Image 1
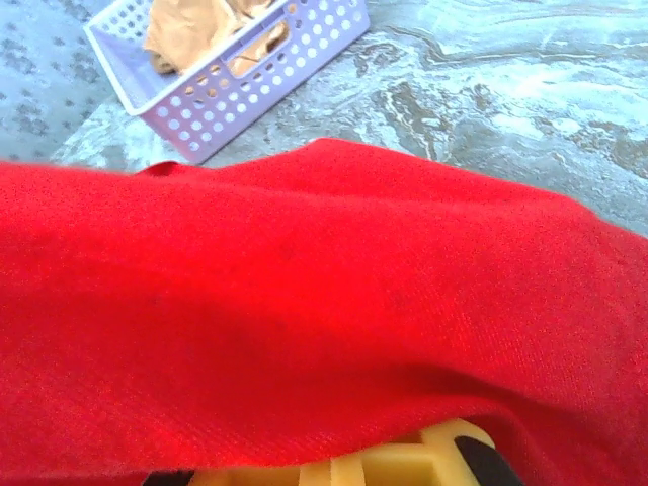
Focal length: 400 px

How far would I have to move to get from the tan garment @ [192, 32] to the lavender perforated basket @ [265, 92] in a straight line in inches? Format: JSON {"estimate_in": 7.3}
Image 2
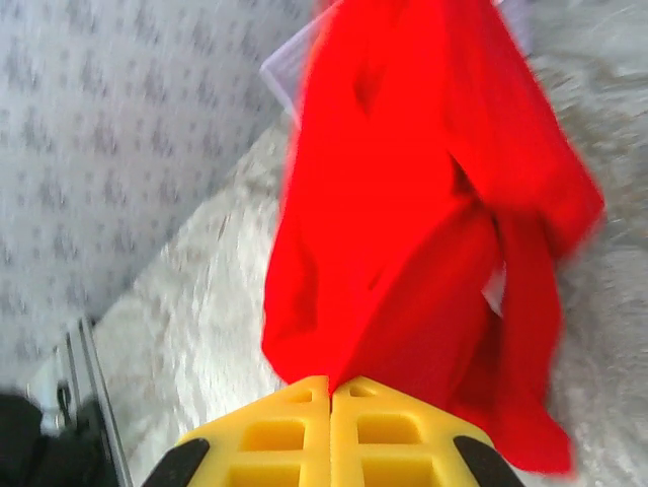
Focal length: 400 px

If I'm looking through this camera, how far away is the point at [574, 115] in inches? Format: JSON {"estimate_in": 13.7}
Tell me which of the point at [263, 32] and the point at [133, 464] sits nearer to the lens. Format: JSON {"estimate": "point at [133, 464]"}
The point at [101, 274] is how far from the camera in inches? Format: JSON {"estimate_in": 26.7}
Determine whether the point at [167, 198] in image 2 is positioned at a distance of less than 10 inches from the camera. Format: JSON {"estimate": false}
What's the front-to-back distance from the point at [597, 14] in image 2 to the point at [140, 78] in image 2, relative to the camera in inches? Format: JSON {"estimate_in": 8.5}
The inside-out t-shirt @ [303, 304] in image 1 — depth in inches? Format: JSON {"estimate_in": 2.6}
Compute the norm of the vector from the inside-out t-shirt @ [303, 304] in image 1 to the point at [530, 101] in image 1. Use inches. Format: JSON {"estimate_in": 11.4}
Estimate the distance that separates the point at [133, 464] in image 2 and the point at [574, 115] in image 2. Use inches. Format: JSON {"estimate_in": 21.5}
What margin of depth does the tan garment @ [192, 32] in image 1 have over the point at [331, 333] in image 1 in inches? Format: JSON {"estimate_in": 16.6}
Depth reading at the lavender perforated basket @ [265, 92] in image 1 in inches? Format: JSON {"estimate_in": 15.3}
